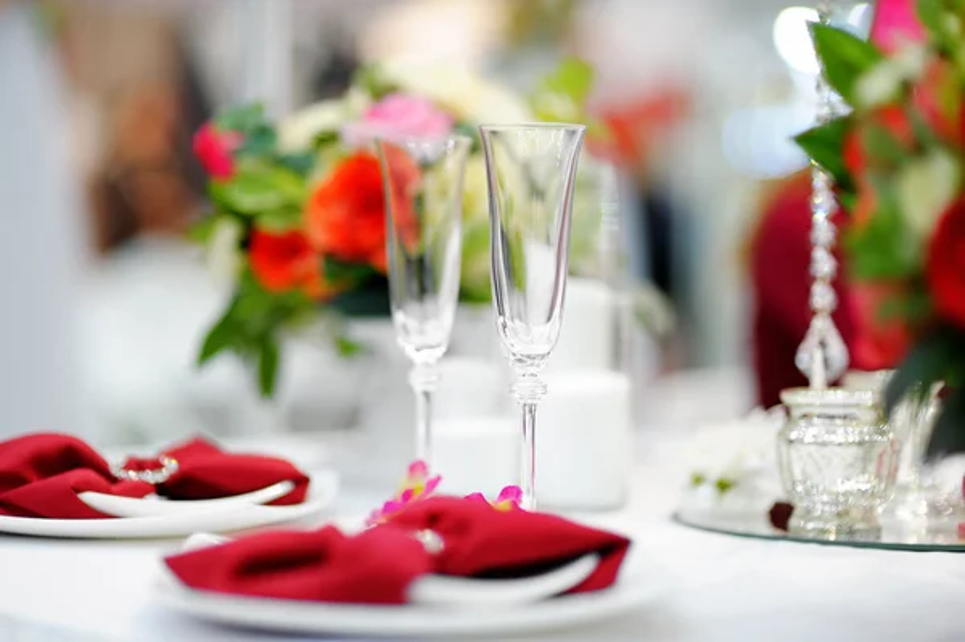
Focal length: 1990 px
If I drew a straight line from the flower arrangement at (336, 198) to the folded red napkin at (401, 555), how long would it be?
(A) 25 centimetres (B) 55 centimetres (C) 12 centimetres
B
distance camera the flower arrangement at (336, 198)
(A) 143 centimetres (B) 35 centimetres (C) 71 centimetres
A
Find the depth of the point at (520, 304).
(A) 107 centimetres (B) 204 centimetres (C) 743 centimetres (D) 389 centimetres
A
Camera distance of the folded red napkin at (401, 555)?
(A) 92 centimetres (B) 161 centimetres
A
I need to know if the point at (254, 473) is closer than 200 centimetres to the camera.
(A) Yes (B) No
A
